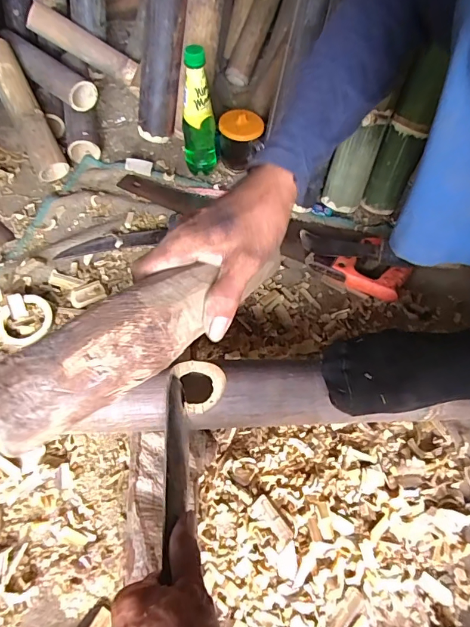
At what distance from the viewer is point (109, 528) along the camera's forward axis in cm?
46.5

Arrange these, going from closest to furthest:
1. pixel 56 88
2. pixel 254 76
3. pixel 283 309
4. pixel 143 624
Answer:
pixel 143 624 < pixel 283 309 < pixel 56 88 < pixel 254 76

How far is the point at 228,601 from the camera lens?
439 mm

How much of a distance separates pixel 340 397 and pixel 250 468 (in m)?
0.145

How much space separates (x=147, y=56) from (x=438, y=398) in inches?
26.61

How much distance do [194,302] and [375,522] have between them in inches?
13.43

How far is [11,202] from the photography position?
68.9cm

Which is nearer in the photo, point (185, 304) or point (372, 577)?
point (185, 304)

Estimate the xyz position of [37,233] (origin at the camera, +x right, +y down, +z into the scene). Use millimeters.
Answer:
(-317, -132, 654)

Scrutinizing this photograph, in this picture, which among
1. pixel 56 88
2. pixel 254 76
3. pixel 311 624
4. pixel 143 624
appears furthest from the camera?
pixel 254 76

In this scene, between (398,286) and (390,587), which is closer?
(390,587)

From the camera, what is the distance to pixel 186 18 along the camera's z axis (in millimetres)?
625

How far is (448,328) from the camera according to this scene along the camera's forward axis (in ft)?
2.015

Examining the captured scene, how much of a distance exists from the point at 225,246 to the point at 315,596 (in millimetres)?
368

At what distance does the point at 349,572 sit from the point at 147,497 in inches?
8.79

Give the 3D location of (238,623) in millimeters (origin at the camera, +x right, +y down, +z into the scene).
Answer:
(4, 298, 430)

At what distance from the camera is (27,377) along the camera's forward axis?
0.273 meters

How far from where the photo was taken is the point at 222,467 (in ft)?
1.640

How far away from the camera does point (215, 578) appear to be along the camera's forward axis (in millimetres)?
450

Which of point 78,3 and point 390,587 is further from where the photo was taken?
point 78,3

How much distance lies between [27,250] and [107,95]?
42.4 cm

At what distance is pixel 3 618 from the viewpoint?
1.369 ft

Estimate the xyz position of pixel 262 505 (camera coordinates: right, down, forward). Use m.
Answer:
(0.030, 0.207, 0.472)
